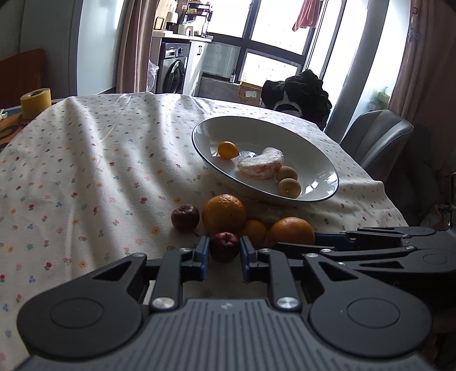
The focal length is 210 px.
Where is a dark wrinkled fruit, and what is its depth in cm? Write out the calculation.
Position in the image: (185, 217)
Edges: (173, 225), (199, 212)
Span in pixels = √((199 − 173)² + (225 − 212)²) = 29 px
Real span ≈ 2.6 cm
Distance = focal length × real span / span in pixels = 210 × 2.6 / 29 = 18.8 cm
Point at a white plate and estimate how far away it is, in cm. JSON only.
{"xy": [250, 134], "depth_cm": 34.2}
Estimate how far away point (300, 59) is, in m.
2.243
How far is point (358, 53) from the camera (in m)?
0.909
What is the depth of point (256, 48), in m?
2.281
